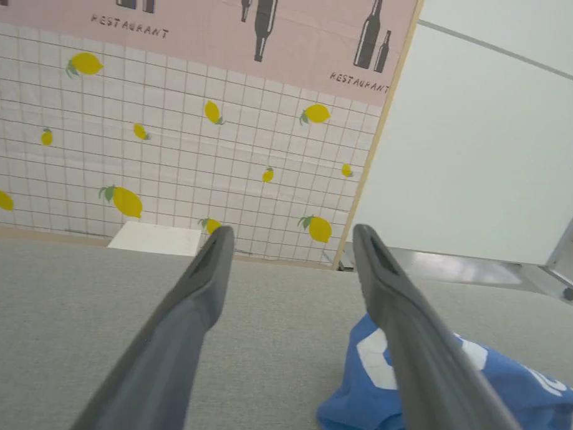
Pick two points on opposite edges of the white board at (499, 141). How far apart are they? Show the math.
Actual size ≈ 77.9 cm
Edge pixels: (459, 254), (527, 63)
Apparent size = √((527 - 459)² + (254 - 63)²) = 203 px
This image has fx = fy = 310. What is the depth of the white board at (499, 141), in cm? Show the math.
Distance from the camera = focal length · actual size / apparent size = 310 · 77.9 / 203 = 119.0 cm
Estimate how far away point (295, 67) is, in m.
0.791
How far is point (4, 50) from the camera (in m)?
0.681
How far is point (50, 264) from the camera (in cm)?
36.2
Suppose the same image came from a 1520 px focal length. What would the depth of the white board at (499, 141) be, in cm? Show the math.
Distance from the camera = focal length · actual size / apparent size = 1520 · 77.9 / 203 = 583.3 cm
